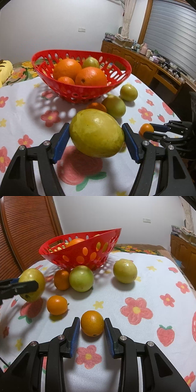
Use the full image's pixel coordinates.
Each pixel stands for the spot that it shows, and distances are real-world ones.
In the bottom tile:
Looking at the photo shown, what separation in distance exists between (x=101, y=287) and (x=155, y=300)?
0.11 meters

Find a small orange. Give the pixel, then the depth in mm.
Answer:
(92,323), 107 mm

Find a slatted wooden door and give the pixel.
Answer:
(19, 233)

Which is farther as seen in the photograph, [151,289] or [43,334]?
[151,289]

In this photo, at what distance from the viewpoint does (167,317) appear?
119mm

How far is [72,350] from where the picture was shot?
0.221ft

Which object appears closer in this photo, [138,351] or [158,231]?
[138,351]

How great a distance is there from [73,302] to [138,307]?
0.390ft

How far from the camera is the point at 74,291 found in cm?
19.6

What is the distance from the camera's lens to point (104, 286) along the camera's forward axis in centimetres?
19.5

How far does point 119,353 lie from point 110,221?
2.12 meters

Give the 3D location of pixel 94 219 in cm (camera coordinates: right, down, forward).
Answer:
(-4.6, -157.7, 150.5)

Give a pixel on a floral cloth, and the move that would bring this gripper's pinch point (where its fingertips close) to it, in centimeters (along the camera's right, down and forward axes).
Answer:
(146, 294), offset (10.3, -3.9, 3.4)

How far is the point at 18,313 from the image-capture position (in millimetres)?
168

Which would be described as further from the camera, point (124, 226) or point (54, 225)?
point (124, 226)

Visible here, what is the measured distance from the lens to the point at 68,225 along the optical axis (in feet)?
5.45

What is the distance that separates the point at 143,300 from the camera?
15.4 cm

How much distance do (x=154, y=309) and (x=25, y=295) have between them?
219mm

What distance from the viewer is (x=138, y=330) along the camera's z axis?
0.12 m

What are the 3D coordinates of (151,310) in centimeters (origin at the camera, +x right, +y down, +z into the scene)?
(9.1, 2.7, 13.6)
